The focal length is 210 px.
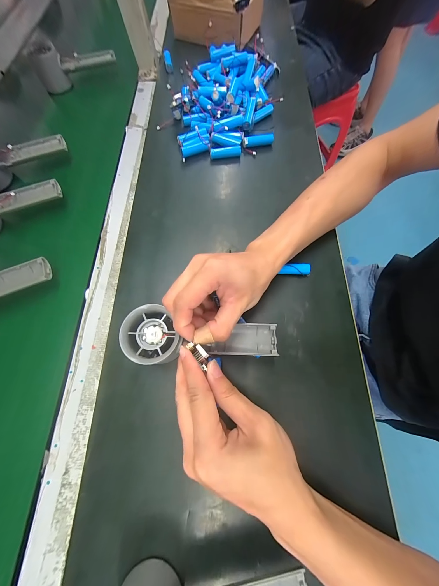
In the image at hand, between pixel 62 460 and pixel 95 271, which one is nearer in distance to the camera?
pixel 62 460

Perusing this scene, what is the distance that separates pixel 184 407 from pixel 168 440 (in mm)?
88

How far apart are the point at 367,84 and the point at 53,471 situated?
6.002 ft

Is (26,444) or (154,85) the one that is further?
(26,444)

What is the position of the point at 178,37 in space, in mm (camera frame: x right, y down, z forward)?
(-94, -578, 465)

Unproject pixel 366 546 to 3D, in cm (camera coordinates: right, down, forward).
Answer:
(10.7, 18.4, 14.9)

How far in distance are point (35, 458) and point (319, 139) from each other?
2522mm

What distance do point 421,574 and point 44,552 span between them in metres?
0.314

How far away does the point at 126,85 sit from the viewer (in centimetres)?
47.5

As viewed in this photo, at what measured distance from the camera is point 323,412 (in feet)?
0.928

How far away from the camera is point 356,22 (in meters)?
0.630

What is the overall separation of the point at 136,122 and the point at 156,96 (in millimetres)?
88

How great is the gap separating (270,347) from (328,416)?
0.493 ft

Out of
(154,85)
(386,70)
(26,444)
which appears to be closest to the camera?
(154,85)

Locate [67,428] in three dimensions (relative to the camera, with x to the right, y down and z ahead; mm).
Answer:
(-164, 145, 221)

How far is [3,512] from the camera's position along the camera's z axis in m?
1.032

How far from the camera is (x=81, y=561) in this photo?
18.3cm

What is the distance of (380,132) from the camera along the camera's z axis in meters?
1.847

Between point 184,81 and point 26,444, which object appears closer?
point 184,81

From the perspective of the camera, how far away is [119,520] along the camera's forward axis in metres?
0.194

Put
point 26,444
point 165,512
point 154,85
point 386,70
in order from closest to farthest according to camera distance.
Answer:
point 165,512, point 154,85, point 386,70, point 26,444

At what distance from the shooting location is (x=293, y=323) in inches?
10.12

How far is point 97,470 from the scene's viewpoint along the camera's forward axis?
20.9 centimetres
